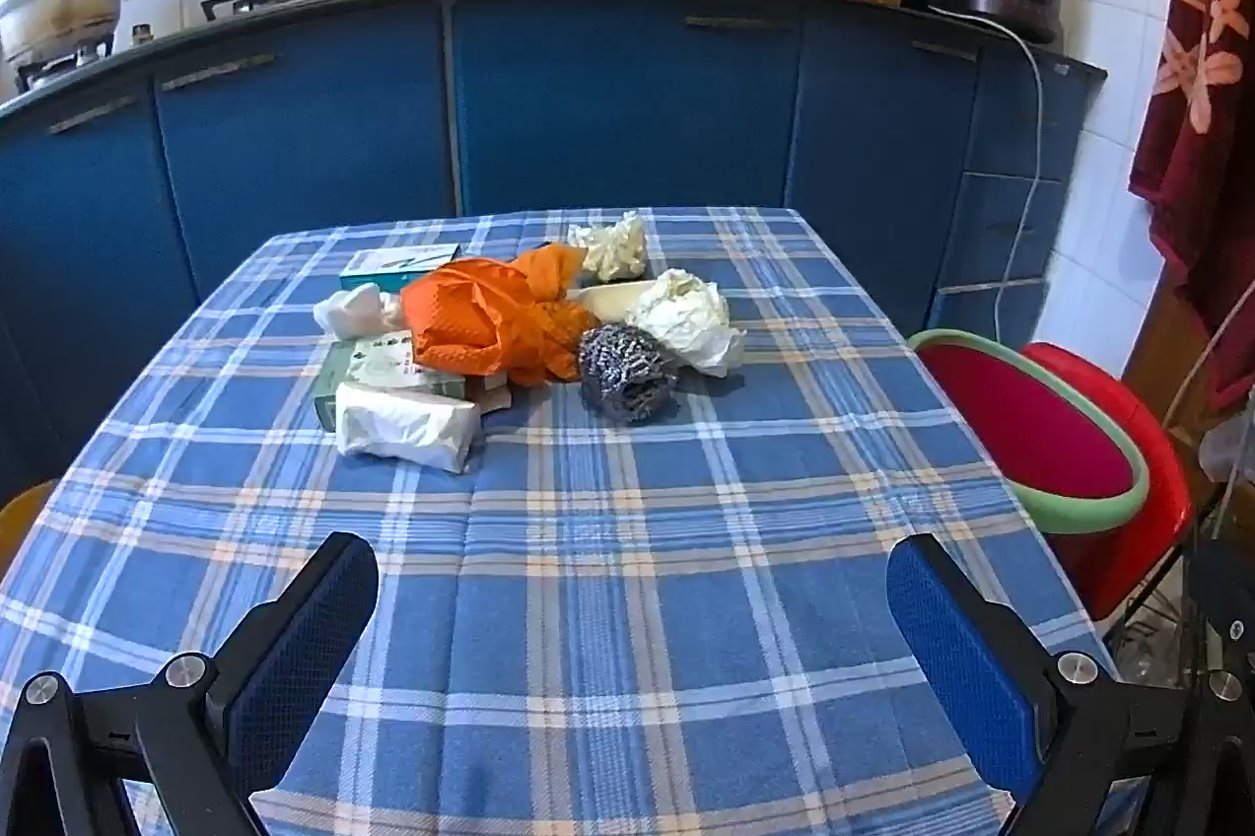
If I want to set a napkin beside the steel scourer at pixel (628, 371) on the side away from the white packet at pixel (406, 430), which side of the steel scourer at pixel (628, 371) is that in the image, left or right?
Right
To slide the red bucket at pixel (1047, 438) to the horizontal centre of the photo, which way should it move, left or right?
Left
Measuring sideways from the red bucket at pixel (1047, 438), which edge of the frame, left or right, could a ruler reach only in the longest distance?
Left
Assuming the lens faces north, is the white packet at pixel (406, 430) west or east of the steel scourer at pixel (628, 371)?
West
